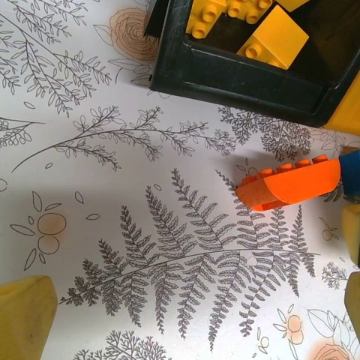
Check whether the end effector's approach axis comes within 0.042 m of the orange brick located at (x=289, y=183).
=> no
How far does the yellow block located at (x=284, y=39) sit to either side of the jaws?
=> right 5.6 cm
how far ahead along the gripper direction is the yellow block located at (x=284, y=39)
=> 14.3 cm
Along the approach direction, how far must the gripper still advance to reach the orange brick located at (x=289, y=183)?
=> 8.2 cm
